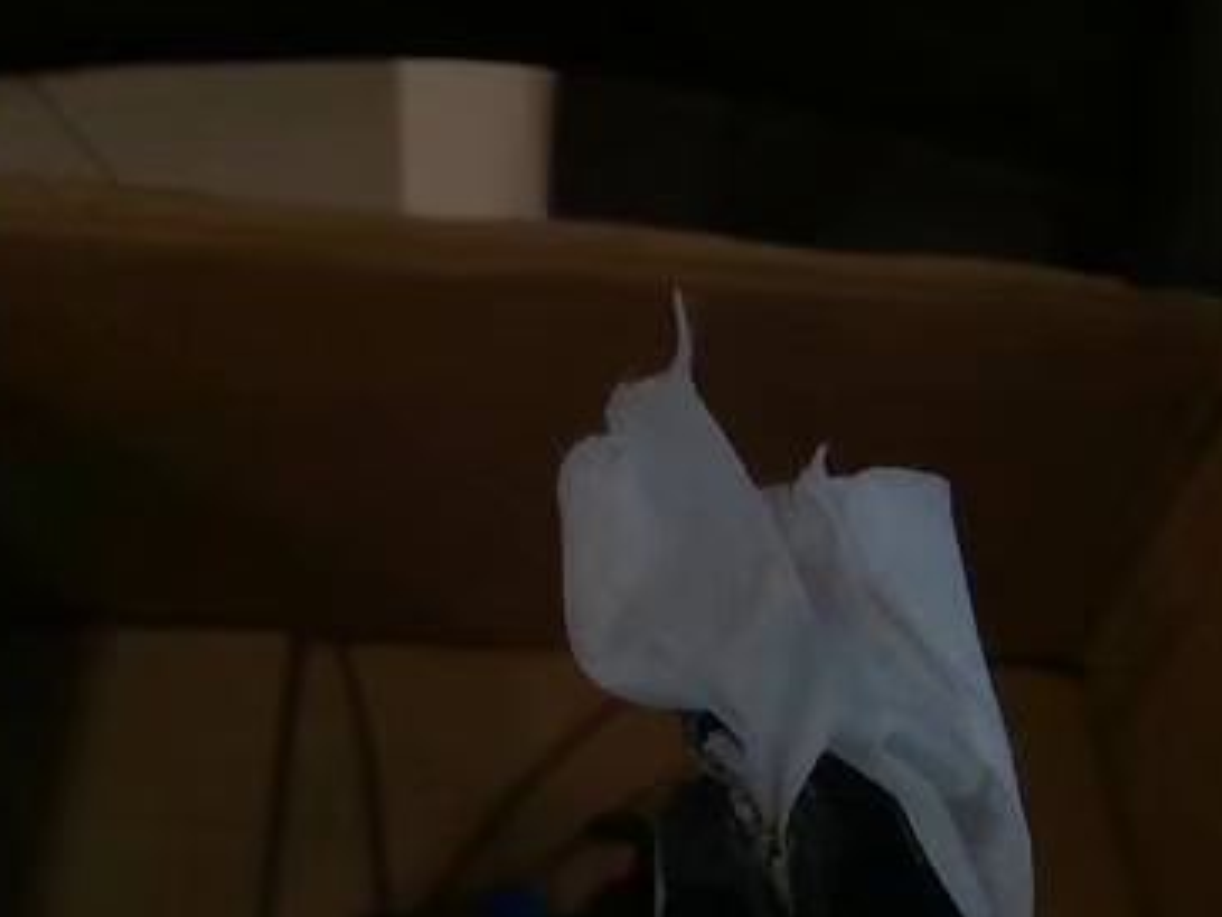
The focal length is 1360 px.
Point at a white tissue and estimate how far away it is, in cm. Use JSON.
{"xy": [800, 609], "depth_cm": 11.7}
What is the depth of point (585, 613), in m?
0.12
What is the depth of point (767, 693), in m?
0.11
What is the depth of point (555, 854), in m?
0.40
